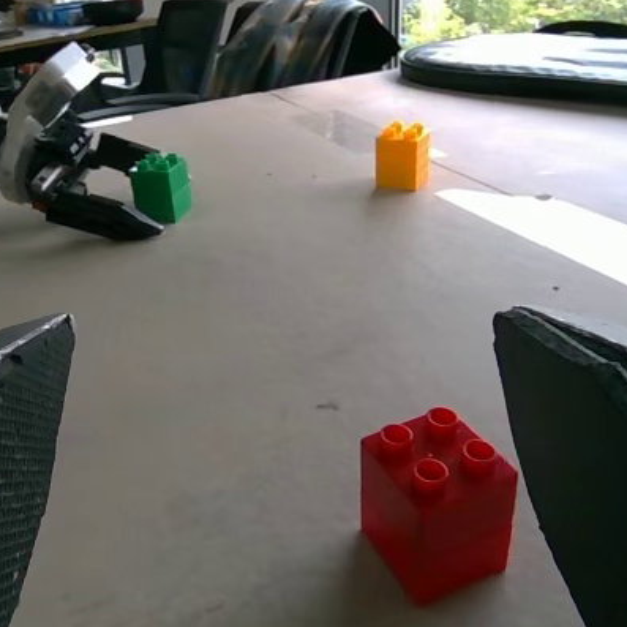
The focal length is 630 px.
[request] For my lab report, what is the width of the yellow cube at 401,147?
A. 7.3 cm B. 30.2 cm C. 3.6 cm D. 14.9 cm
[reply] C. 3.6 cm
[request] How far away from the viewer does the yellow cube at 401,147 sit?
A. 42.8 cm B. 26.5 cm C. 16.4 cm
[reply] A. 42.8 cm
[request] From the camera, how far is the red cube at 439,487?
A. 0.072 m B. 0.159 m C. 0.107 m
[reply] B. 0.159 m
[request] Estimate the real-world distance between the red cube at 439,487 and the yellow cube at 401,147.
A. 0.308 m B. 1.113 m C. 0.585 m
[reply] A. 0.308 m
